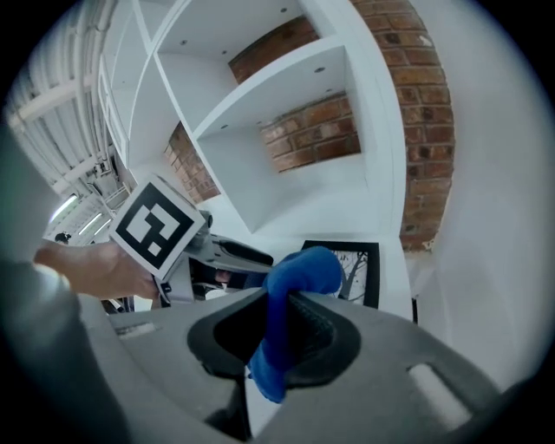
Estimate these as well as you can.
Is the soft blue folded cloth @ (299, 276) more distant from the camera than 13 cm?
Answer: no
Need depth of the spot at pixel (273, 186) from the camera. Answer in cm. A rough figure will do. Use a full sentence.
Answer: The distance from the camera to the spot at pixel (273, 186) is 39 cm.
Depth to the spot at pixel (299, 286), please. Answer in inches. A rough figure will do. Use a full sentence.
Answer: The spot at pixel (299, 286) is at a depth of 4 in.
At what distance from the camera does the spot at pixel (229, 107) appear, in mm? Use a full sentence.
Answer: The spot at pixel (229, 107) sits 139 mm from the camera.
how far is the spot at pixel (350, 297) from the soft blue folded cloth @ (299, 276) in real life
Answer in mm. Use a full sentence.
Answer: The vector from the soft blue folded cloth @ (299, 276) to the spot at pixel (350, 297) has a length of 75 mm.
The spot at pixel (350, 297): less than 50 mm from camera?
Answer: no
